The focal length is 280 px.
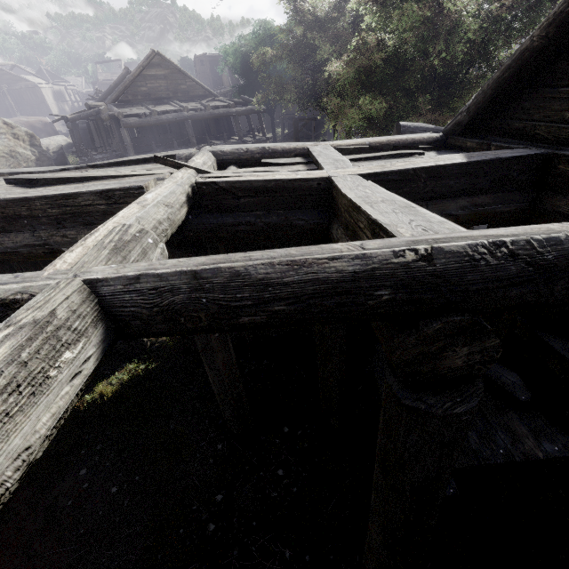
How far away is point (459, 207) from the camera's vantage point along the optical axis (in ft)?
11.4

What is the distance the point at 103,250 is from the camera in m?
1.69

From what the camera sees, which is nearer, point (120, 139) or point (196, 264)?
point (196, 264)

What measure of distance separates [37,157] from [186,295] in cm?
2940

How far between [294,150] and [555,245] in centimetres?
448

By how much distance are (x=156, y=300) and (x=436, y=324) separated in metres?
1.39

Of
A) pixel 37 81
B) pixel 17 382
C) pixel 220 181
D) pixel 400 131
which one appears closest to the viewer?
pixel 17 382

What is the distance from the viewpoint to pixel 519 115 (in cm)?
378

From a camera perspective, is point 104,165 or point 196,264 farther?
point 104,165

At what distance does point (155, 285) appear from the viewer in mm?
1401

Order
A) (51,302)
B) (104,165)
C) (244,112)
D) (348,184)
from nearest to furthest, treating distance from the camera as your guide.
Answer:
(51,302) < (348,184) < (104,165) < (244,112)

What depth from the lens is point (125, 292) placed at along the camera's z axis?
141 cm

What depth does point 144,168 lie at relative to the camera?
4.94m

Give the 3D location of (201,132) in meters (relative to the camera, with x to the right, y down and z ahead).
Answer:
(-7.04, -12.84, 24.09)

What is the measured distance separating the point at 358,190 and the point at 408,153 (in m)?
2.85

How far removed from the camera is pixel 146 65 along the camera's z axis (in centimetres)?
2031

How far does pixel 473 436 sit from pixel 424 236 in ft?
11.5

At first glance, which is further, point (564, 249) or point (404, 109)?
point (404, 109)

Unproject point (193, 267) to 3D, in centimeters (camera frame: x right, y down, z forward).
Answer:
(-45, -9, 141)

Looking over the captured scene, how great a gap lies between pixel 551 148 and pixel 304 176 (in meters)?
2.91

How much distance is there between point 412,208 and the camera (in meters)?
1.97

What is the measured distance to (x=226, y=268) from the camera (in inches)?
54.8

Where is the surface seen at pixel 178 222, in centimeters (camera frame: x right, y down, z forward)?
(-109, -63, 292)
